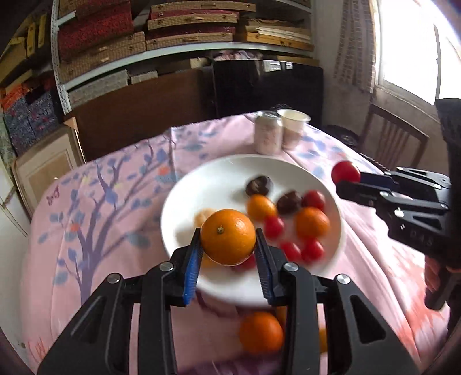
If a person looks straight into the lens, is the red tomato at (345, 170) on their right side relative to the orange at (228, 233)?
No.
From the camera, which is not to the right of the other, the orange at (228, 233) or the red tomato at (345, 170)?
The orange.
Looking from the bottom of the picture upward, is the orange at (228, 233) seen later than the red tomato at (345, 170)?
No.
